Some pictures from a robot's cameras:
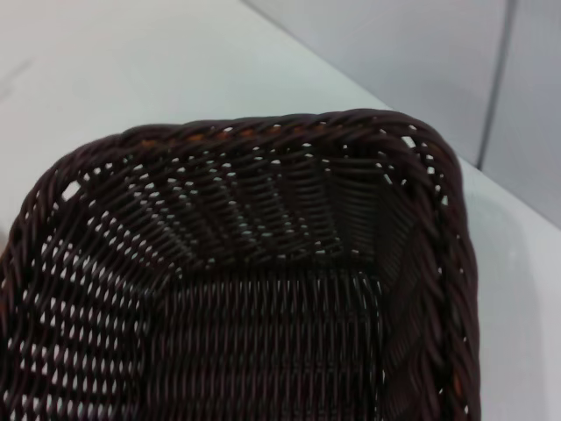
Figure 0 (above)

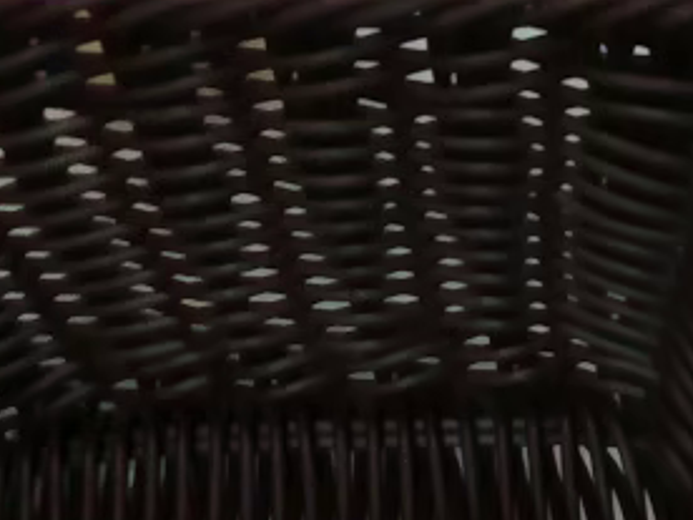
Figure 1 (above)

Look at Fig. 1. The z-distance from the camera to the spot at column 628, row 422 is 326 mm.
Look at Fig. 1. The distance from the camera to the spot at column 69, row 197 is 288 mm.
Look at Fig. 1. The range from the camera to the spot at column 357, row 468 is 335 mm.
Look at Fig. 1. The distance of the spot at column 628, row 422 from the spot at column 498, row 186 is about 76 mm.
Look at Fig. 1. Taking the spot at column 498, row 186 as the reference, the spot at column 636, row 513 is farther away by 43 mm.
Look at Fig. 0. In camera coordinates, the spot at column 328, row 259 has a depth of 363 mm.
